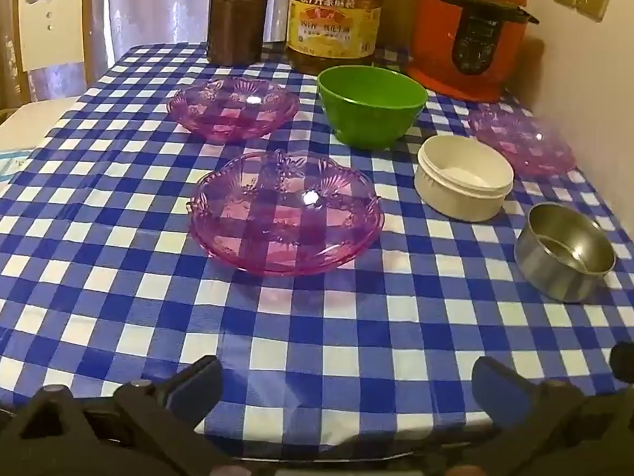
If the left half of the photo were blacked out, could you still see the red cooker? Yes
After a quarter turn counterclockwise, is the red cooker above or below the oil bottle at pixel column 336, row 1? Above
